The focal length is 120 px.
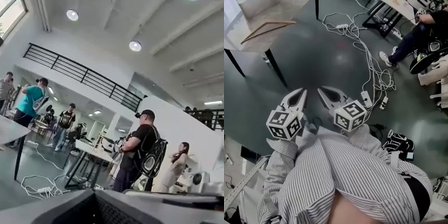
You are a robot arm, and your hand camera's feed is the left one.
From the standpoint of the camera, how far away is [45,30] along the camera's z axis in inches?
196.11

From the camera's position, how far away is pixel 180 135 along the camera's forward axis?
3016 millimetres

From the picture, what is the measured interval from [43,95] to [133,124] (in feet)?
14.19

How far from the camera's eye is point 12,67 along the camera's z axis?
4.10m

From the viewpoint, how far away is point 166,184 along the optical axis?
66.04 inches

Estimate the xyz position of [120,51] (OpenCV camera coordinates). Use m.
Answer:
(0.498, -3.247, 6.198)

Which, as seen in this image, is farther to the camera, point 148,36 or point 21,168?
point 148,36

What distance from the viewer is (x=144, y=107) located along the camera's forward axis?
18.114ft

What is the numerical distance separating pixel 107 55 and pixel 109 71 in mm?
902

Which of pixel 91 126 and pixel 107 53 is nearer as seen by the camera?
pixel 107 53

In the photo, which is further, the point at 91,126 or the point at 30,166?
the point at 91,126

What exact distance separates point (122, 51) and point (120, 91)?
2254 millimetres

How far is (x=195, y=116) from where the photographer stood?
5171 millimetres

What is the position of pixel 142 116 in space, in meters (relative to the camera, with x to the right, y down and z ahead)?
(0.453, 0.069, 1.742)

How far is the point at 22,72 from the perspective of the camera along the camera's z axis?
198.45 inches

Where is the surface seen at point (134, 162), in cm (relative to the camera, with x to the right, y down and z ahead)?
(27.1, 58.1, 128.4)

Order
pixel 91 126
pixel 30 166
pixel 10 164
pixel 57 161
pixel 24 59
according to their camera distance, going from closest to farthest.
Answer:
pixel 10 164 < pixel 30 166 < pixel 57 161 < pixel 24 59 < pixel 91 126

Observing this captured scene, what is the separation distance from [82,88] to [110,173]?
3.81 metres

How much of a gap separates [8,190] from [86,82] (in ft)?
17.26

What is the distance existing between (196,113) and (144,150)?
17.414ft

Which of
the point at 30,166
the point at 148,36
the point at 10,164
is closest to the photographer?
the point at 10,164

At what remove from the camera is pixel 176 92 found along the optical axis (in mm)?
7362

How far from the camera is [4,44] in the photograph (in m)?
3.14
